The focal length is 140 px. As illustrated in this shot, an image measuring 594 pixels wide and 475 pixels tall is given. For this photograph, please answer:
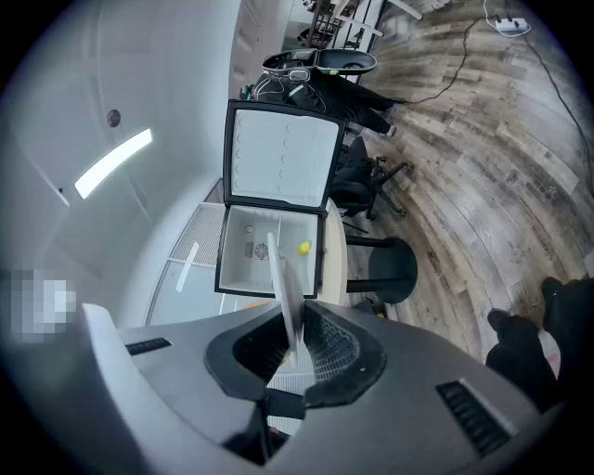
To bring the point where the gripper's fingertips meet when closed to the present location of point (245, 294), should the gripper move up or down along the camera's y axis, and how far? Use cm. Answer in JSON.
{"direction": "down", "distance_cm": 19.4}

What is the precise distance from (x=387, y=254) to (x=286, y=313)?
1.195 metres

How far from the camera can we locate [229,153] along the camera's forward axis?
0.451 meters

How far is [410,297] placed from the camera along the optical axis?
2.550 feet

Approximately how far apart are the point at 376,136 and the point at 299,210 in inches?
55.71

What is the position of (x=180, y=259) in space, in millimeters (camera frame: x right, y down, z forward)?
(-1556, 305, 1503)

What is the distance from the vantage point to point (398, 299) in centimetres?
85.5

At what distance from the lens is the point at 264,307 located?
0.091 metres

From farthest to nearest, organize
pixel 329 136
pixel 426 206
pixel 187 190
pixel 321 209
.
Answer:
pixel 187 190 > pixel 426 206 > pixel 321 209 > pixel 329 136

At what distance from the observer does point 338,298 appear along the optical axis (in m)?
0.447

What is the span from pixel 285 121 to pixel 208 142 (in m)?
2.711

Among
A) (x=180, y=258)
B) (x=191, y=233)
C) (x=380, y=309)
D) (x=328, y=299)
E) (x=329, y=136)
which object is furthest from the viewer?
(x=191, y=233)

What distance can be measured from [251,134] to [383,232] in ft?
3.935

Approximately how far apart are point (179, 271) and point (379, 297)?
86.81 inches

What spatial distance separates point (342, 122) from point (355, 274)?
1.336 meters

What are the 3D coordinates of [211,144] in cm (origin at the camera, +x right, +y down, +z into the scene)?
(-166.3, -174.1, 211.0)

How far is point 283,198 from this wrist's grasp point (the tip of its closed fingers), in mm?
512

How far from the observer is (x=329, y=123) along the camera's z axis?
403mm

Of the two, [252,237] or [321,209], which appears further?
[252,237]

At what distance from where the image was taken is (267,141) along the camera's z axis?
0.446 meters

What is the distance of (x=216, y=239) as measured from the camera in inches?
71.17

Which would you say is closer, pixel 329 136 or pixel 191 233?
pixel 329 136

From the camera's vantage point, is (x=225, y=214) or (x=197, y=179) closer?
(x=225, y=214)

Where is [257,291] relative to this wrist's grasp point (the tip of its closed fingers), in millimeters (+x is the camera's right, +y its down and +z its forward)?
(-168, 182, 447)

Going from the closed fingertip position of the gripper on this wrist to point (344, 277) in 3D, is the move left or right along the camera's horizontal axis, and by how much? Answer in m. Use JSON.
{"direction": "right", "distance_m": 0.164}

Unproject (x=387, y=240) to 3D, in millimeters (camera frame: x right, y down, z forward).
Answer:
(726, 38, 1038)

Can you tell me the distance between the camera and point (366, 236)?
134.1 centimetres
